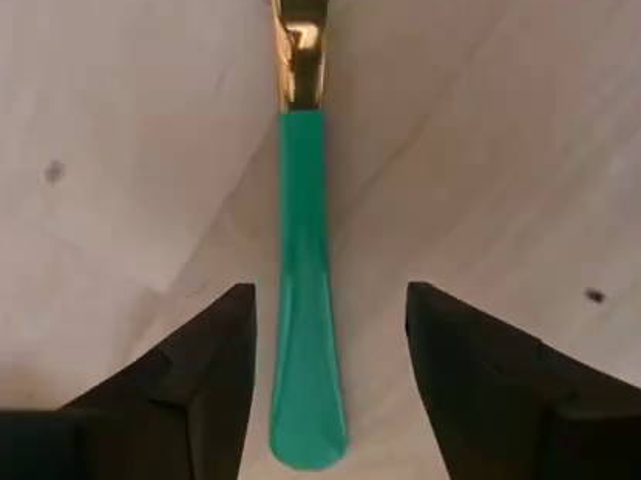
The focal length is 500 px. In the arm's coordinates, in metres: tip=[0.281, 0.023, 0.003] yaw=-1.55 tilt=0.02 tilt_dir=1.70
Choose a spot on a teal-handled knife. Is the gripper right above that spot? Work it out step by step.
Teal-handled knife: at (309, 440)
Spot straight below the gripper: (332, 292)
Error right in the image ~ -0.005 m
Error up in the image ~ -0.045 m
Image right, in the arm's axes = (cos(yaw), sin(yaw)) = (cos(-1.55), sin(-1.55)) = (0.021, -1.000)
Image up, in the arm's axes = (-sin(yaw), cos(yaw)) = (1.000, 0.021)
Move = error right * image right + error up * image up = -0.005 * (0.021, -1.000) + (-0.045) * (1.000, 0.021) = (-0.045, 0.004) m
Goal = tip + move = (0.281, 0.023) + (-0.045, 0.004) = (0.236, 0.027) m
Length of the move = sqrt((-0.045)**2 + 0.004**2) = 0.045 m
Lined up (within 0.02 m)? 0.045 >= 0.02, so no
